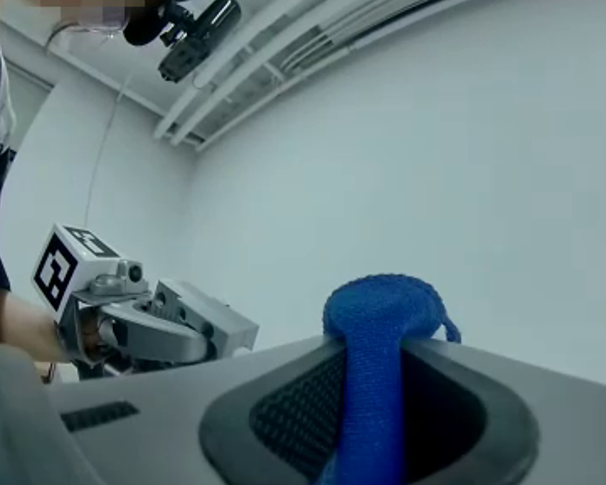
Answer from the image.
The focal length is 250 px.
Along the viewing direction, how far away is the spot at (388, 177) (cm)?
90.3 centimetres
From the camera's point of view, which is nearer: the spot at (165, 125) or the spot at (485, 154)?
The spot at (485, 154)
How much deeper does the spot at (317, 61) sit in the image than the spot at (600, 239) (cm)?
99.5 centimetres
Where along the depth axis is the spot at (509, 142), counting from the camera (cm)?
58.4 centimetres
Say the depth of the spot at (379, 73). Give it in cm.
107.7 centimetres
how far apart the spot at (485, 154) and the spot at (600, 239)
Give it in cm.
44.0 centimetres
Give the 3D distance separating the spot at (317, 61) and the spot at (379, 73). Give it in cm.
48.8 centimetres
